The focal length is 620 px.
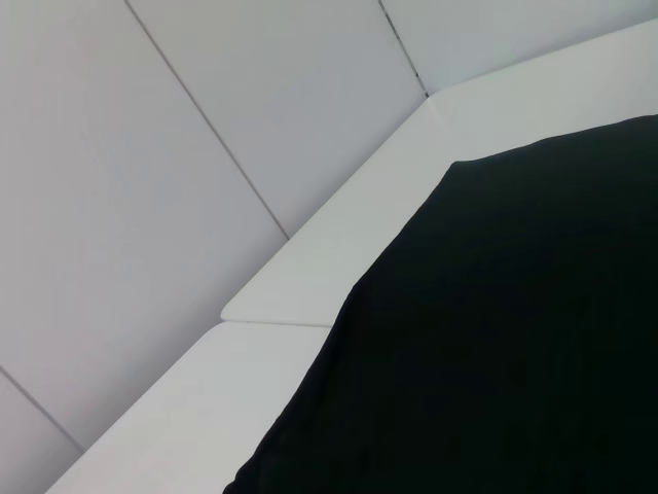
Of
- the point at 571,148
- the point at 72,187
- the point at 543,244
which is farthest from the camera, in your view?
the point at 72,187

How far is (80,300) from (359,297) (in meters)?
0.357

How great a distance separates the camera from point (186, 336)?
2.773ft

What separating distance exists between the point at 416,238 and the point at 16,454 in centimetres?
51.7

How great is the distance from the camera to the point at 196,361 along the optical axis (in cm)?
74.4

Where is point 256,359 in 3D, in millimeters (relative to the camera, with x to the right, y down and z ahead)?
(-84, 118, 663)

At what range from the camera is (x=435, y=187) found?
770 millimetres

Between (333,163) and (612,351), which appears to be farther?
(333,163)

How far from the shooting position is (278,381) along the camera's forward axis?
0.603 metres

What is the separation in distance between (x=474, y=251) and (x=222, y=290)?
414mm

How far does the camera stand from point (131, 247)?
31.45 inches

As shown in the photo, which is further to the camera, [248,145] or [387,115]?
[387,115]

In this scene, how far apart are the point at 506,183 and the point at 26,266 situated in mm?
550

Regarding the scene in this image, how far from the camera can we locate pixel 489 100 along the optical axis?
3.056 ft

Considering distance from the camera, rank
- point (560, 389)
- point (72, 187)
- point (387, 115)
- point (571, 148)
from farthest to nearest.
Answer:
1. point (387, 115)
2. point (72, 187)
3. point (571, 148)
4. point (560, 389)

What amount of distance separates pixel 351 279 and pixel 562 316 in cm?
28.5

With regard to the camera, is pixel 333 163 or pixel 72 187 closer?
pixel 72 187

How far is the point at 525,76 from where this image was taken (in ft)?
3.057

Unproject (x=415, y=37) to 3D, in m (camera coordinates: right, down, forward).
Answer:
(0.136, -0.355, 1.054)

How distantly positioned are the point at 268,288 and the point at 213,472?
0.304m

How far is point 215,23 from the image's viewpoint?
0.866 metres

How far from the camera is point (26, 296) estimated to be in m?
0.726

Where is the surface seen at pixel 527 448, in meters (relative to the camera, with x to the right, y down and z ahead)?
(0.115, 0.119, 0.376)
